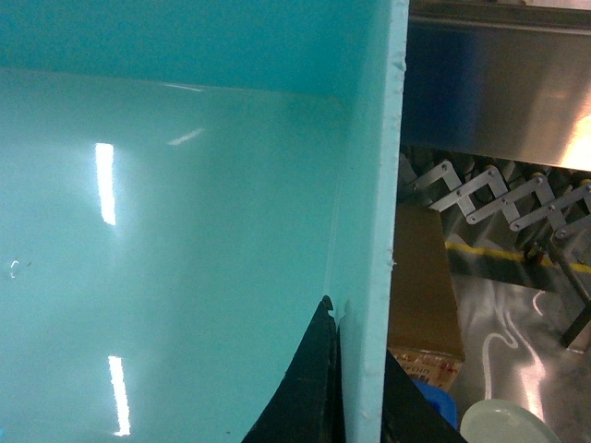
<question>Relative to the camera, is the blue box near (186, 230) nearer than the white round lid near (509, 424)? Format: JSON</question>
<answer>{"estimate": true}</answer>
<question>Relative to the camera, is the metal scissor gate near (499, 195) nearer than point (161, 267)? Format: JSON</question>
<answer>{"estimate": false}</answer>
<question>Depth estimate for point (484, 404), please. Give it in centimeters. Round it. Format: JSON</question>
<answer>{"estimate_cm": 75}</answer>
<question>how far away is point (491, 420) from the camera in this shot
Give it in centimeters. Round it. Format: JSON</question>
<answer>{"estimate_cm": 73}</answer>
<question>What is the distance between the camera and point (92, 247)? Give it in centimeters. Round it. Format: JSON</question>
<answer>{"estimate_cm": 17}</answer>
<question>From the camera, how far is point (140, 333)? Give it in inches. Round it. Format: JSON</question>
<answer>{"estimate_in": 6}</answer>
